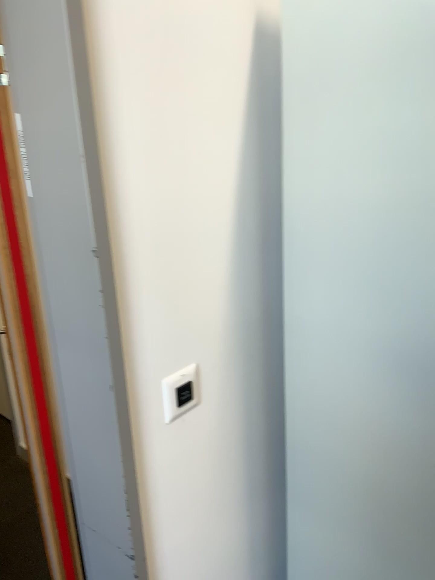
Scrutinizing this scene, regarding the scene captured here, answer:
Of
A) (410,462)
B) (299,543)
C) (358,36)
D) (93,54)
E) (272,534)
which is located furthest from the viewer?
(272,534)

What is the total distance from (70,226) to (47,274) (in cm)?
13

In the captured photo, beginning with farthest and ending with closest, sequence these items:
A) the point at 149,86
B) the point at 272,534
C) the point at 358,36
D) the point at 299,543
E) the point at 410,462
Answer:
the point at 272,534 > the point at 299,543 > the point at 410,462 > the point at 358,36 > the point at 149,86

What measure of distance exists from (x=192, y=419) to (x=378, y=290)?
44 centimetres

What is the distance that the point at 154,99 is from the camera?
787mm

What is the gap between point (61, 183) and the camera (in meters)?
0.73

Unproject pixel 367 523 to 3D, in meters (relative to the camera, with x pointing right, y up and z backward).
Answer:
(0.32, -0.52, -1.04)

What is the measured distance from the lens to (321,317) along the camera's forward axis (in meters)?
1.01

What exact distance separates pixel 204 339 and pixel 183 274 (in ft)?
0.50

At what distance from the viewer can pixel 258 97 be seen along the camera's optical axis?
1.00 m

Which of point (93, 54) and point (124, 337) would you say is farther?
point (124, 337)

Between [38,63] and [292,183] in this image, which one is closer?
[38,63]

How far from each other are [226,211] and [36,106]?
0.40m

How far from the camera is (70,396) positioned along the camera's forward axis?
86 cm

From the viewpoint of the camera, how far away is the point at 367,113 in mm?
841

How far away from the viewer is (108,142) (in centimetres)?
73

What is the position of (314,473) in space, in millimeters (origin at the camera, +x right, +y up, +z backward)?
(228, -440, -1119)

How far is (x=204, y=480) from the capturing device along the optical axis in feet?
3.40

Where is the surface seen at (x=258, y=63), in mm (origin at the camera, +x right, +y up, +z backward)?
(85, 448, -982)

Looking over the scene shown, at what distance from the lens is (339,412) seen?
1.03 meters

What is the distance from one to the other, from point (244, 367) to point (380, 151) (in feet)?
1.75

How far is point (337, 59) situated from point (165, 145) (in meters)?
0.35

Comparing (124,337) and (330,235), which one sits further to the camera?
(330,235)
